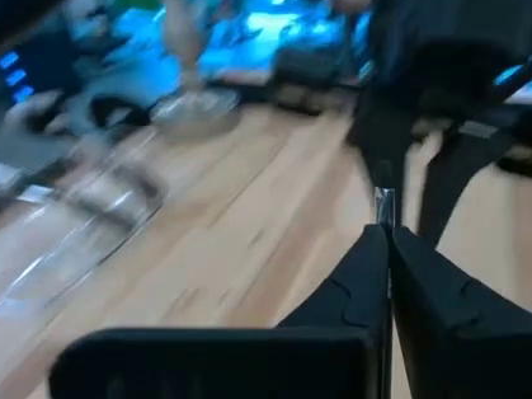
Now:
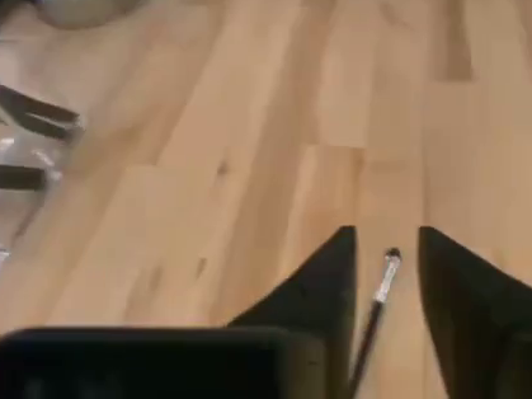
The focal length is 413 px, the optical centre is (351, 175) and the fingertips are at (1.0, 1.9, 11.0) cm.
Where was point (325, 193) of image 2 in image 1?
[328, 260]
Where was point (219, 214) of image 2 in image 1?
[246, 265]
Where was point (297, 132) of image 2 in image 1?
[317, 221]
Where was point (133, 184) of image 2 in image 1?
[191, 239]
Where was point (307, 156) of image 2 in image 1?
[322, 236]
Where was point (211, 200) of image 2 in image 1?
[243, 256]
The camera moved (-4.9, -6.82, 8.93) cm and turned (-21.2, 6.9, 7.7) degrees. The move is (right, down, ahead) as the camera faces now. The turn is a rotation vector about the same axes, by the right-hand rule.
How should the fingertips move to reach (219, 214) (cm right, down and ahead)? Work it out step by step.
Same point in image 1: (246, 265)
Lens distortion: small
Without the rotation = (246, 265) rotated by (21.2, -6.9, -7.7) degrees = (196, 128)
Shift in y = 128 − 214 = -86 px
Pixels from centre = 128 − 175 = -47 px
Depth = (focal length × move down − pixels from centre × move ahead) / shift = (413 × (-6.82) − (-47) × 8.93) / (-86) = (-2816.66 − (-419.71)) / (-86) = -2396.95 / (-86) = 27.9 cm
Right of the camera = (x − centre x) × depth / focal length = (219 − 351) × 27.9 / 413 = -8.9 cm
Down from the camera = (y − centre y) × depth / focal length = (214 − 175) × 27.9 / 413 = 2.6 cm
From the fingertips = (right, down, depth) − fingertips = (-8.9, 2.6, 27.9) − (1.0, 1.9, 11.0) = (-9.9, 0.7, 16.9) cm
Between the fingers? no
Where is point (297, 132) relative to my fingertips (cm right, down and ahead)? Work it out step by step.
Same point in image 1: (317, 221)
Lens distortion: small
Without the rotation = (317, 221) rotated by (21.2, -6.9, -7.7) degrees = (260, 73)
Shift in y = 73 − 132 = -59 px
Pixels from centre = 73 − 175 = -102 px
Depth = (focal length × move down − pixels from centre × move ahead) / shift = (413 × (-6.82) − (-102) × 8.93) / (-59) = (-2816.66 − (-910.86)) / (-59) = -1905.8 / (-59) = 32.3 cm
Right of the camera = (x − centre x) × depth / focal length = (297 − 351) × 32.3 / 413 = -4.2 cm
Down from the camera = (y − centre y) × depth / focal length = (132 − 175) × 32.3 / 413 = -3.4 cm
From the fingertips = (right, down, depth) − fingertips = (-4.2, -3.4, 32.3) − (1.0, 1.9, 11.0) = (-5.2, -5.3, 21.3) cm
Between the fingers? no
